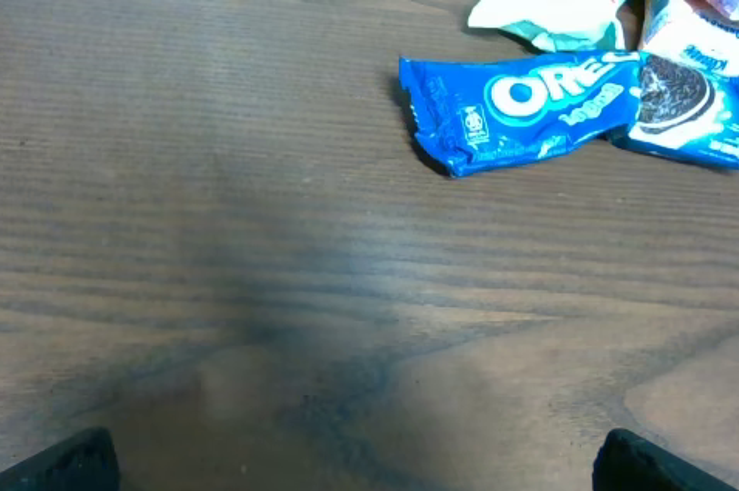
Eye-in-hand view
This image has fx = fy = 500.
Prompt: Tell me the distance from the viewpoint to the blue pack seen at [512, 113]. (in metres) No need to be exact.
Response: 0.22 m.

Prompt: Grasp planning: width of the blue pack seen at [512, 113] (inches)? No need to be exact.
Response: 2 in.

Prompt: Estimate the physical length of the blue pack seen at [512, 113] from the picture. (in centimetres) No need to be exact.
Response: 10 cm.

